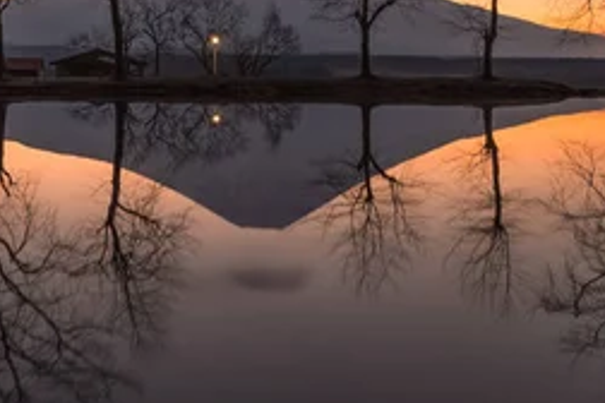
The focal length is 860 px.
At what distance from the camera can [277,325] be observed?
532cm

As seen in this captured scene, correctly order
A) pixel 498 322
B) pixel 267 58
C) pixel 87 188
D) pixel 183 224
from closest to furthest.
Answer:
1. pixel 498 322
2. pixel 183 224
3. pixel 87 188
4. pixel 267 58

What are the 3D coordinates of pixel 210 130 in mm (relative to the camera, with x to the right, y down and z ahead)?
(-2187, -1670, 20045)

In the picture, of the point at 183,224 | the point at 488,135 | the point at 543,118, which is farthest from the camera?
the point at 543,118

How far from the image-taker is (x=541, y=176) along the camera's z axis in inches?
497

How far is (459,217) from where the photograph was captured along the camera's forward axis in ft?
30.2

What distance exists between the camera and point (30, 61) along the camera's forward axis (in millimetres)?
65158

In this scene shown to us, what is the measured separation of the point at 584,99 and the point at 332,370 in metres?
41.2

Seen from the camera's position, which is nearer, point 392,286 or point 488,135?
point 392,286

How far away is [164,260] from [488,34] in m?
41.3

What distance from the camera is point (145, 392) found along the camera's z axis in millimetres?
4136

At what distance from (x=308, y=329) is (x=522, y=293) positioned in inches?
71.0

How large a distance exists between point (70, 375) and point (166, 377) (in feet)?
1.57

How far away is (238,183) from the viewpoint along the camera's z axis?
1148 cm

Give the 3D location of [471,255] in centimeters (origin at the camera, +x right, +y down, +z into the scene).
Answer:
(137, 42, 744)

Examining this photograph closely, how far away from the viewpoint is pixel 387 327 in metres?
5.37

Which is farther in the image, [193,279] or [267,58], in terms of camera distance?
[267,58]

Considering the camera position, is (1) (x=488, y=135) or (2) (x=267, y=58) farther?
(2) (x=267, y=58)

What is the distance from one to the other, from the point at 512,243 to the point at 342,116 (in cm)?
1835

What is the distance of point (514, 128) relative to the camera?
22455 millimetres

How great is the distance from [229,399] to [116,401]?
0.52 metres

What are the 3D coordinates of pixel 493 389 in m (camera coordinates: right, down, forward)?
(0.90, 0.89, 4.45)

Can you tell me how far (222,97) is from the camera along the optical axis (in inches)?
1386
